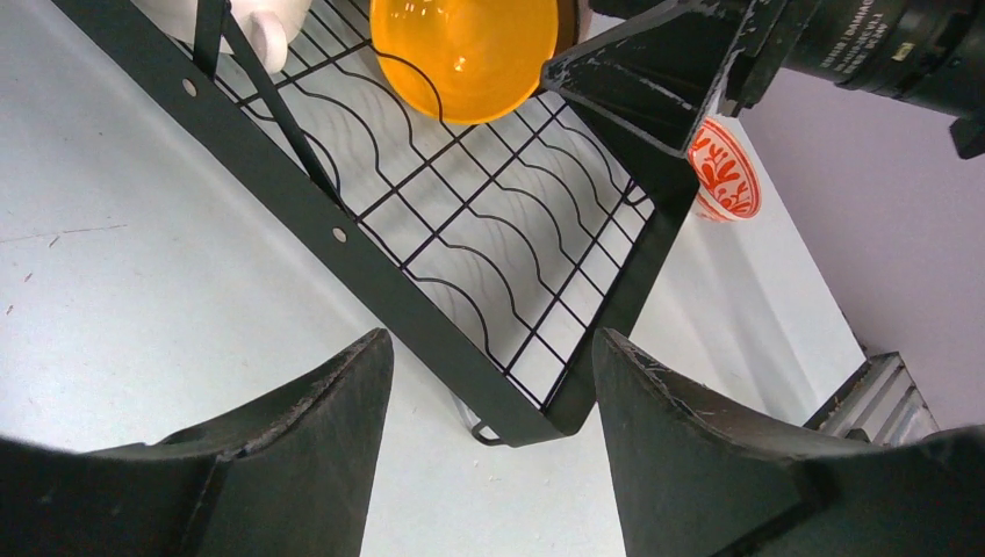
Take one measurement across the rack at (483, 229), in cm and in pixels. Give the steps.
True size ≈ 33.3 cm
Opposite edges: (95, 41), (631, 328)
Size in the image = √((631 - 95)² + (328 - 41)²) = 608 px
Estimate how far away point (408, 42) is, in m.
0.34
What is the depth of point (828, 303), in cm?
63.6
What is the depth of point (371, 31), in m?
0.34
